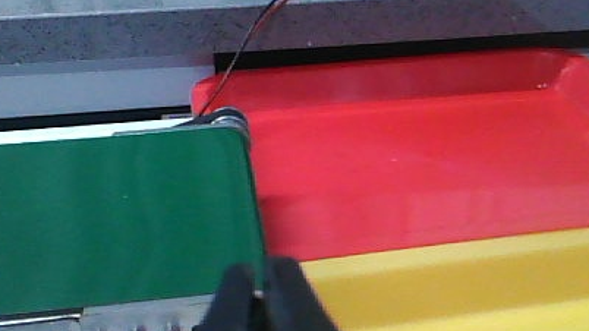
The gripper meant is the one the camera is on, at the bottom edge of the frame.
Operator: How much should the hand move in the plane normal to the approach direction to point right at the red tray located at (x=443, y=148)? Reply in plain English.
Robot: The gripper should go 0.133 m right and 0.135 m down.
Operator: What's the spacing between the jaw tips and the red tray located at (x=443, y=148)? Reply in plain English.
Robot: Around 0.439 m, I'd say.
